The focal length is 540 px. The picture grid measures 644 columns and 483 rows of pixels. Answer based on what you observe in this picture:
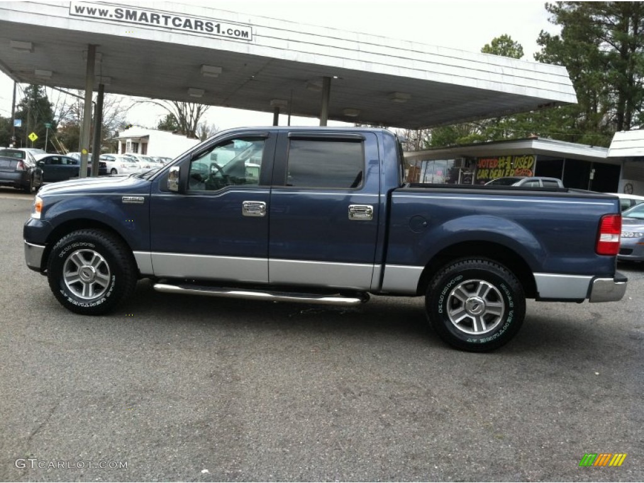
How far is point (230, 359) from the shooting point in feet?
15.1

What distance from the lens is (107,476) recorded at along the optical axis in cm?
284

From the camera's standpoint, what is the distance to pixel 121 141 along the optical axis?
72.8 m

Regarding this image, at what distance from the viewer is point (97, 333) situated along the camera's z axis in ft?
16.5

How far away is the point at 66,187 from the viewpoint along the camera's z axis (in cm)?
560

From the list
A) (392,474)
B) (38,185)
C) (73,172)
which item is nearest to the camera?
(392,474)

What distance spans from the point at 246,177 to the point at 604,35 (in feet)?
114

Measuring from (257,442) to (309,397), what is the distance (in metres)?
0.73

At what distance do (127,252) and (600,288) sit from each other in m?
4.51

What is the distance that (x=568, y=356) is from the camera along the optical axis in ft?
16.9

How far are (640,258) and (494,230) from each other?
289 inches

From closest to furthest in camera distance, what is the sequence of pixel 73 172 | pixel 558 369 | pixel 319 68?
1. pixel 558 369
2. pixel 319 68
3. pixel 73 172

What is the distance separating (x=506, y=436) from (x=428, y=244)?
195 centimetres

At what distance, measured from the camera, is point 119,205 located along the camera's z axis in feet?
17.8

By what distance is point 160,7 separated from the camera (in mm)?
13531

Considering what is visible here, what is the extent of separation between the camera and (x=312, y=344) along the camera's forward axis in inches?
199

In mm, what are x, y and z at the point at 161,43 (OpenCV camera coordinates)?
(-4208, -5180, 14102)

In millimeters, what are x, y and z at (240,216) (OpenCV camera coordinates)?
(-789, -241, 5215)

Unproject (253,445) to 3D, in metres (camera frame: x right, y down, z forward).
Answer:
(-0.41, 1.22, 3.21)

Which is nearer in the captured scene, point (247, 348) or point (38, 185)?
point (247, 348)

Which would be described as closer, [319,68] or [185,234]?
[185,234]

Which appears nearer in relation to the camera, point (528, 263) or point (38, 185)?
point (528, 263)

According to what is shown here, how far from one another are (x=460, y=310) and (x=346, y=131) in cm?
203
